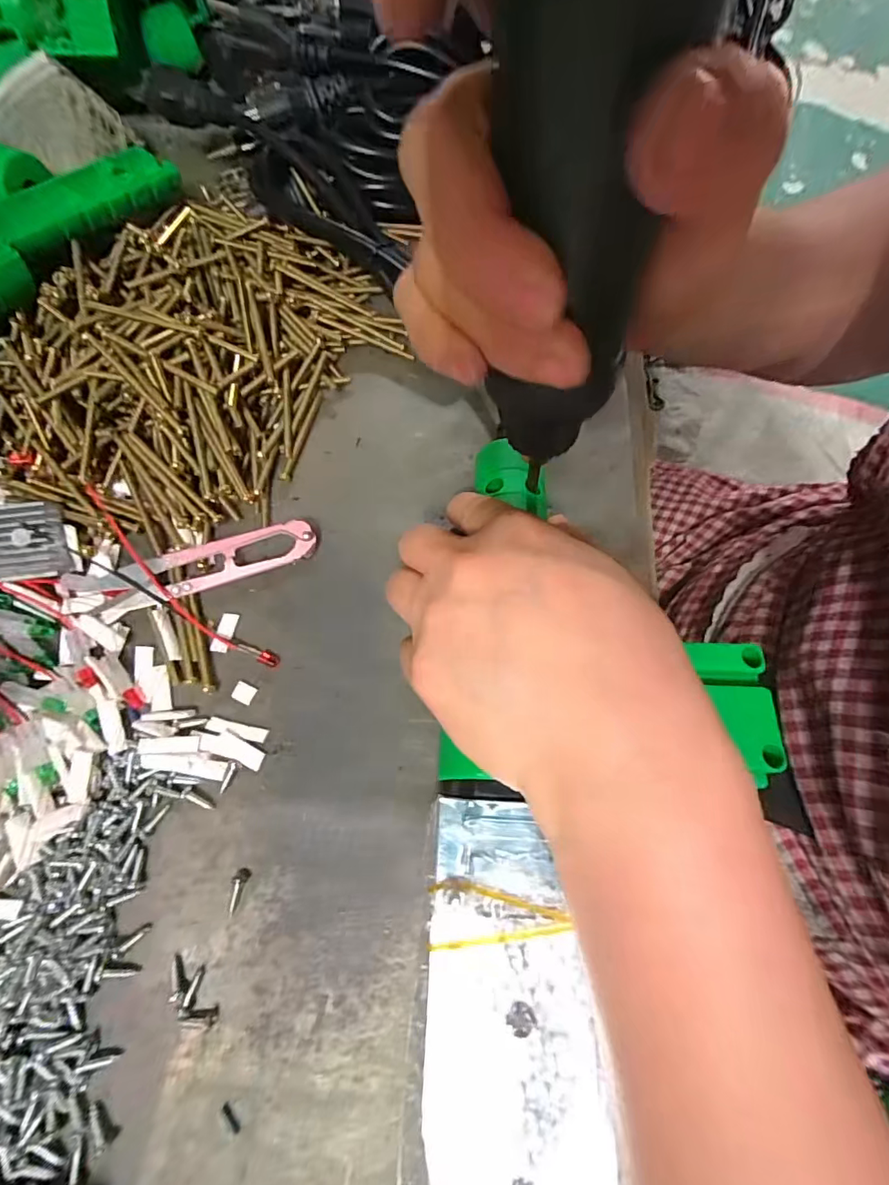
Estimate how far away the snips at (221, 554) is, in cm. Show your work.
Edges: (64, 605), (318, 544)
Physical size ≈ 12.1 cm
Size in the image = sqrt((318 - 64)^2 + (605 - 544)^2) = 261 px
Focal length ≈ 490 px
Distance = focal length * physical size / size in the image = 490 * 12.1 / 261 = 22.7 cm
